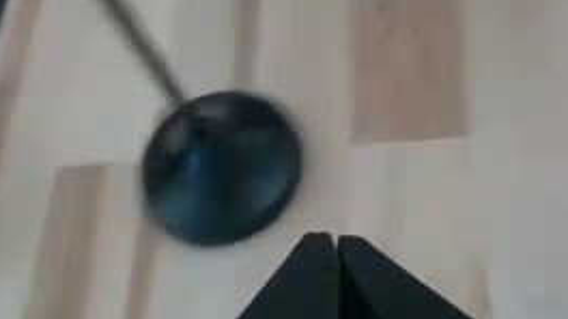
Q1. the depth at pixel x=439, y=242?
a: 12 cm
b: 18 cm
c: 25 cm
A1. c

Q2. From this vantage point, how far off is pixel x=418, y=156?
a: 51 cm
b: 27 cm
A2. b

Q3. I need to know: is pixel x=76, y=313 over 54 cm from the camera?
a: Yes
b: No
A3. b

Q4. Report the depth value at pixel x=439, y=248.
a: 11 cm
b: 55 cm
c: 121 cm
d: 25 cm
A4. d

